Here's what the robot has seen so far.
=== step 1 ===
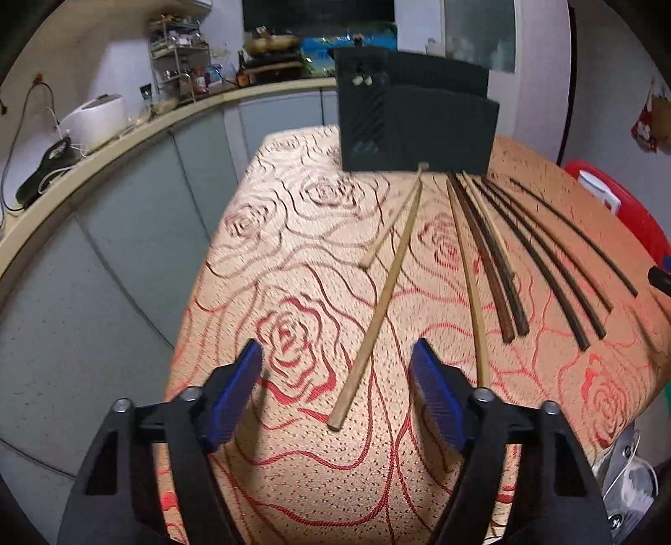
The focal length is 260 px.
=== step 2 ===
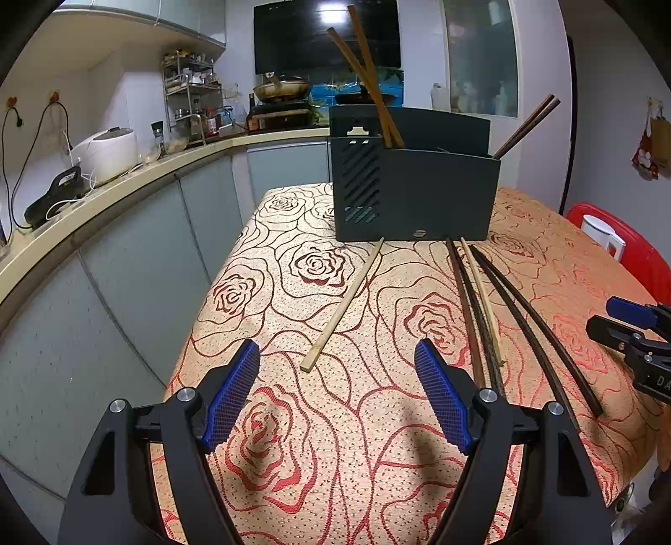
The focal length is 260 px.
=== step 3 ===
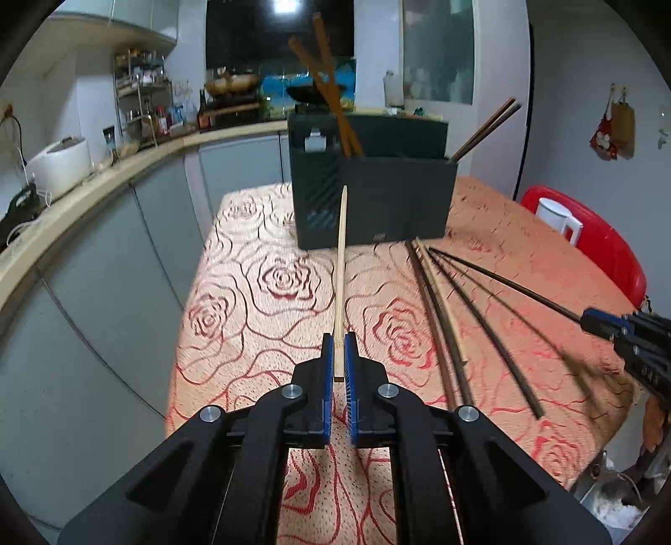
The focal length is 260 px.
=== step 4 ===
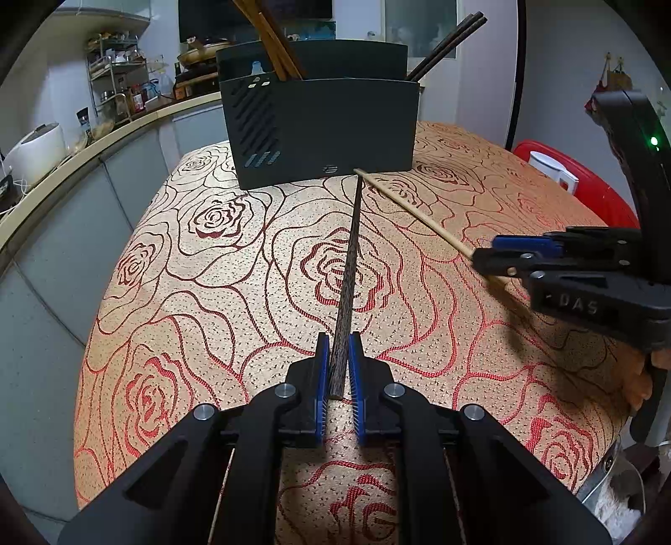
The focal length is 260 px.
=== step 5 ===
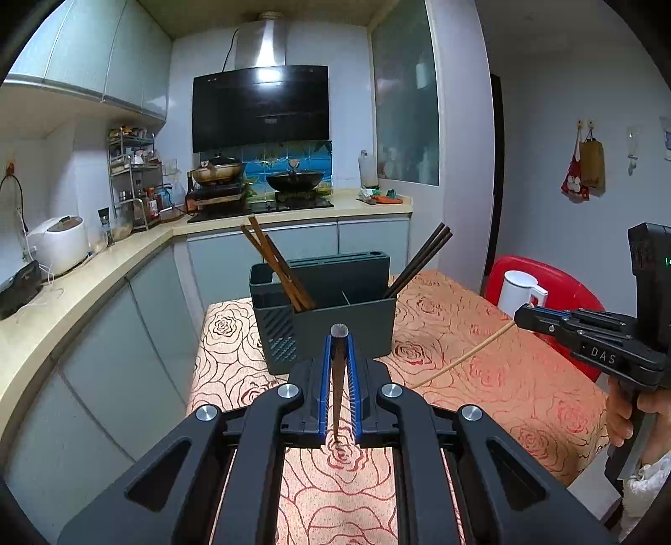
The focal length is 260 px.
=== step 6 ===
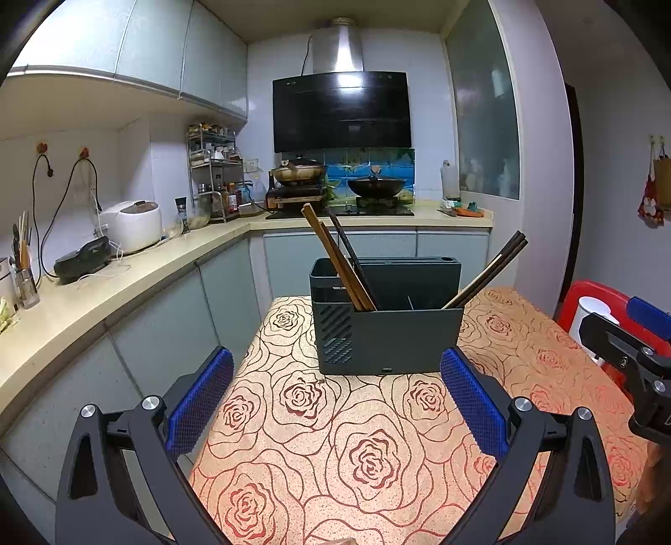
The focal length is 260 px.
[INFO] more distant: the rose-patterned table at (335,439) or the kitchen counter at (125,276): The kitchen counter
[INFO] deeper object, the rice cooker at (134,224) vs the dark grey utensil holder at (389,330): The rice cooker
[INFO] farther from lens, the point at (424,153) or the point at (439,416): The point at (424,153)
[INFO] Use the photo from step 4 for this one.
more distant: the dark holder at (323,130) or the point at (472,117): The point at (472,117)
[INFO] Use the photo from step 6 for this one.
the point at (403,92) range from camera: 125.1 cm
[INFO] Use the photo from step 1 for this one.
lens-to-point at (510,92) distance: 64.9 cm
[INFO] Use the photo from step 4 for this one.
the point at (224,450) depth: 6.1 cm
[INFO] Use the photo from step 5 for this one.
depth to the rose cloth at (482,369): 36.9 cm
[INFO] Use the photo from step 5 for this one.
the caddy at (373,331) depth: 39.8 cm
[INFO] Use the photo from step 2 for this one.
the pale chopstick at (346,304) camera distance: 22.0 cm
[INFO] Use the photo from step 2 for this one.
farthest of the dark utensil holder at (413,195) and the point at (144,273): The point at (144,273)
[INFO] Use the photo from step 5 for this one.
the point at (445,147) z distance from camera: 89.6 cm
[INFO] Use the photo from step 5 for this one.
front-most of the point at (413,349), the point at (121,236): The point at (413,349)
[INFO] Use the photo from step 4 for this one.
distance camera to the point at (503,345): 12.5 cm
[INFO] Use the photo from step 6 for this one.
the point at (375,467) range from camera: 22.6 cm
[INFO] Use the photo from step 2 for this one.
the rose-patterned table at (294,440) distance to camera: 12.7 cm
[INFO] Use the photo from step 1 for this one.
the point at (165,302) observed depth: 60.3 cm
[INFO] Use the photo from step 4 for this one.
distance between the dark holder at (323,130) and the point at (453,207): 15.5 cm
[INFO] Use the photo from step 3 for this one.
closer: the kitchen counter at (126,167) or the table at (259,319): The table
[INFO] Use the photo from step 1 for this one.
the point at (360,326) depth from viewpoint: 15.2 cm
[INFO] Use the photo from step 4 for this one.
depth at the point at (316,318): 14.6 cm
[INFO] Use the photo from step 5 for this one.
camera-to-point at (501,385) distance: 32.8 cm
